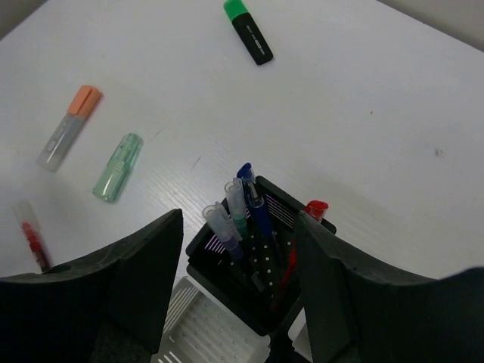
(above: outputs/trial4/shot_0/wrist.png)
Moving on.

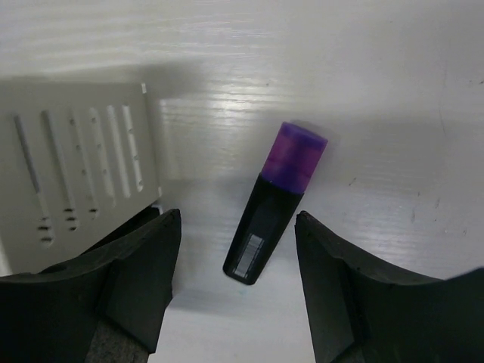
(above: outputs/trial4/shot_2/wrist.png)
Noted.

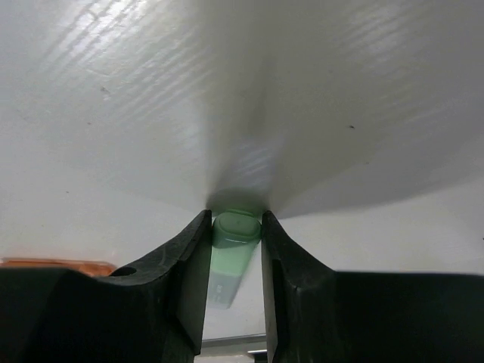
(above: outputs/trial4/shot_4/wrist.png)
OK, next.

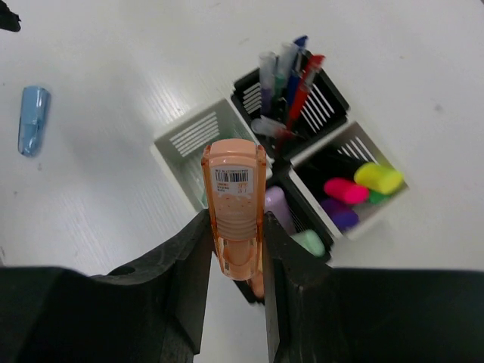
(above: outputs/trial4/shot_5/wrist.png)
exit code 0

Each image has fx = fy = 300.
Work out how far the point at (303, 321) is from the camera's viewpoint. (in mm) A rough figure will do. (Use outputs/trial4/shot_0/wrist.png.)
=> 187
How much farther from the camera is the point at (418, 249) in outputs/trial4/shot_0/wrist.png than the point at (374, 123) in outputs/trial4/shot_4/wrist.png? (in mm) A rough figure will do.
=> 187
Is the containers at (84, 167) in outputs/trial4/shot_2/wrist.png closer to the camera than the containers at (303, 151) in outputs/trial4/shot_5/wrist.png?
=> Yep
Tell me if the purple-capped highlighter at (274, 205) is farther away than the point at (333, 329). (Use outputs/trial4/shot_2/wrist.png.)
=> Yep
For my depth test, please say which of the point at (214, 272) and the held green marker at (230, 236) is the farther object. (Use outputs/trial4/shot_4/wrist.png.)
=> point at (214, 272)
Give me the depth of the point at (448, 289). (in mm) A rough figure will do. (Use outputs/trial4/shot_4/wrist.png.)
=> 33
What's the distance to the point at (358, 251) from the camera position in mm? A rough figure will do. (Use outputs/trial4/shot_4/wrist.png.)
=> 174
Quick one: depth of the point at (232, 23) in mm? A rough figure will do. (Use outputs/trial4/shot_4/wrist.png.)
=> 81
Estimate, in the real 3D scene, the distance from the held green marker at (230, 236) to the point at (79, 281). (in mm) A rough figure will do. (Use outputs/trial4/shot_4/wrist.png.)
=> 102
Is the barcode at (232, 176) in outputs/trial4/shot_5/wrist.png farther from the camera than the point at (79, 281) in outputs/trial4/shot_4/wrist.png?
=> Yep
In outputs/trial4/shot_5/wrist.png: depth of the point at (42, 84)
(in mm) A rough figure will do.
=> 368
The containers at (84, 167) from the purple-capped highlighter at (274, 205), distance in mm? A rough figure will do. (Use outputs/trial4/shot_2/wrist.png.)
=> 97
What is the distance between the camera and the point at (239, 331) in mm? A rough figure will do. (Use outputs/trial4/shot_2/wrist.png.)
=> 217
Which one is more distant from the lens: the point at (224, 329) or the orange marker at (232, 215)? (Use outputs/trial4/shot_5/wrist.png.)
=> point at (224, 329)
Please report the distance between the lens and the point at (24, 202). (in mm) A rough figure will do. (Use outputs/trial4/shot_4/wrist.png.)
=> 154
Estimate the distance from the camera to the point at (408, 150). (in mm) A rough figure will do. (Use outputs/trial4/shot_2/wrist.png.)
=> 157
